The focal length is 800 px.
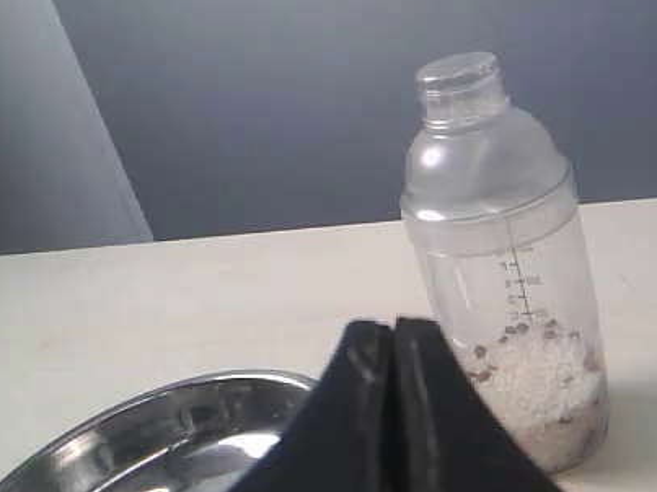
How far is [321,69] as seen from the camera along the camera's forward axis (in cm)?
88.7

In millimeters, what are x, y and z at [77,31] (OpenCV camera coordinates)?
(-302, -260, 983)

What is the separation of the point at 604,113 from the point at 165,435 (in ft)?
1.804

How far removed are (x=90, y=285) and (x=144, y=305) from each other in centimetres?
9.8

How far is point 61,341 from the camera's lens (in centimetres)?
64.4

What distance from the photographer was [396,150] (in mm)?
903

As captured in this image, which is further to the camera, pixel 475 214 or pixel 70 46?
pixel 70 46

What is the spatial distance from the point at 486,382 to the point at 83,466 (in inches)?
8.34

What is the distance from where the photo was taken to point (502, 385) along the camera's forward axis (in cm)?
35.9

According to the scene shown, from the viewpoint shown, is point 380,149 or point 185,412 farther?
point 380,149

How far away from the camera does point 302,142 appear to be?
3.096ft

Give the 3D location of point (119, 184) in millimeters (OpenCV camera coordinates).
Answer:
(-275, -83, 1095)

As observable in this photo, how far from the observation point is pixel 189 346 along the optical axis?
56.6 centimetres

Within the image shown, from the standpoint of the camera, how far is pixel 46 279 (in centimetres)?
78.3

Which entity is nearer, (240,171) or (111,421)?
(111,421)

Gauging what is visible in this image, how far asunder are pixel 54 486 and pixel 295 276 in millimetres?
236

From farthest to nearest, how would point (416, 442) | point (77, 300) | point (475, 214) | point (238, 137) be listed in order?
1. point (238, 137)
2. point (77, 300)
3. point (475, 214)
4. point (416, 442)

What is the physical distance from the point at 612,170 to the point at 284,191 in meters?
0.389

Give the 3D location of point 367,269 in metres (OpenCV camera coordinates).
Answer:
(0.029, 0.017, 0.594)

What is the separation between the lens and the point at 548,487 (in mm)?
76

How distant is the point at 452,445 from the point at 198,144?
944 mm

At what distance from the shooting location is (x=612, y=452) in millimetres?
381

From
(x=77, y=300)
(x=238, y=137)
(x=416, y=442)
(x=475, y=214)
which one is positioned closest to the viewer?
(x=416, y=442)
